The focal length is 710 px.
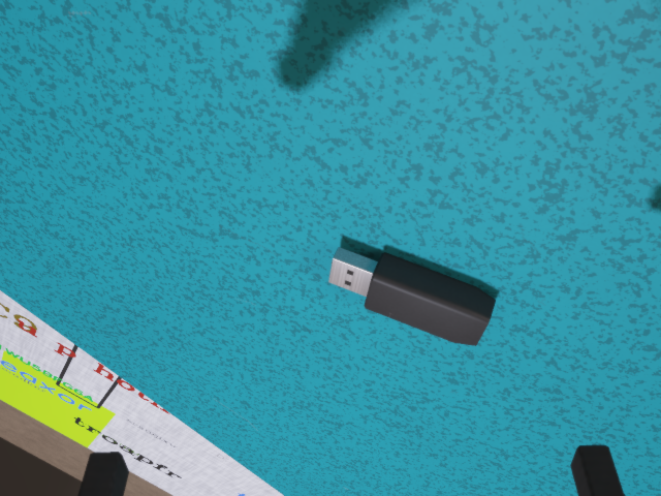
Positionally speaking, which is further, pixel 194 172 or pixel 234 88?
pixel 194 172

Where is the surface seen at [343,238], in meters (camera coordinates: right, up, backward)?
(0.004, 0.003, -0.195)

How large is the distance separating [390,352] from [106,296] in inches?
4.70

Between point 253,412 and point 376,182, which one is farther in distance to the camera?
point 253,412

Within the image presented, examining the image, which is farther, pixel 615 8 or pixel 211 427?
pixel 211 427

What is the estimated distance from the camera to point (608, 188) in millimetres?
148

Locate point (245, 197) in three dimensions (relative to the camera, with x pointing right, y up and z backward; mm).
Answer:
(-24, 14, -198)

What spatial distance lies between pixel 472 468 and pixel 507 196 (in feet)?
0.493

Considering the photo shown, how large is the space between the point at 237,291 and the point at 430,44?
126 mm

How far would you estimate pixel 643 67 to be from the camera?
4.92 inches

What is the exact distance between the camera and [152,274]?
25.3 cm

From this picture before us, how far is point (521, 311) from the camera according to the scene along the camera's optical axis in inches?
7.48

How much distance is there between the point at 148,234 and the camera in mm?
233

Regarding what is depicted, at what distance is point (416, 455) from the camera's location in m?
0.284

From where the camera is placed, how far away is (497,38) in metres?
0.132

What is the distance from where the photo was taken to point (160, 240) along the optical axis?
0.764 feet
